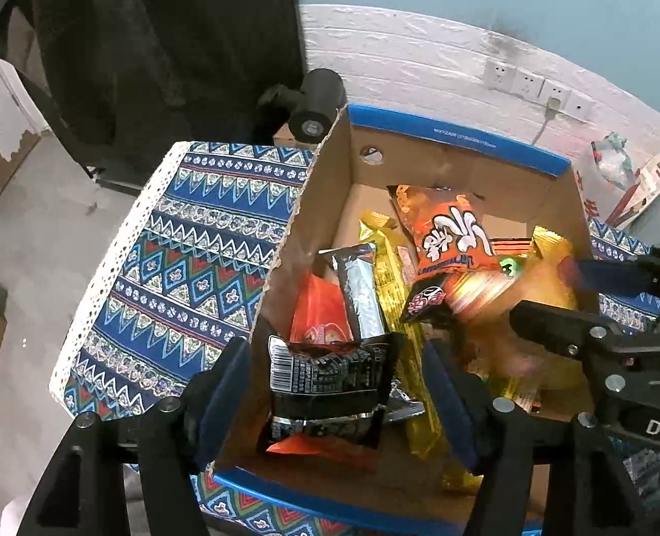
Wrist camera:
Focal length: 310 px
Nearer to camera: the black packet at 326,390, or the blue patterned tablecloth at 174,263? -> black packet
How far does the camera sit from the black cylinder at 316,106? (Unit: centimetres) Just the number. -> 66.4
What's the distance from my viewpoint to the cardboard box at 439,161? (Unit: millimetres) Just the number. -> 266
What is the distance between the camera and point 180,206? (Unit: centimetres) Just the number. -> 34.2
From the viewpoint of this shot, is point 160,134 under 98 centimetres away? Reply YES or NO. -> YES
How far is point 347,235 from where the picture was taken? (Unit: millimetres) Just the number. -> 305
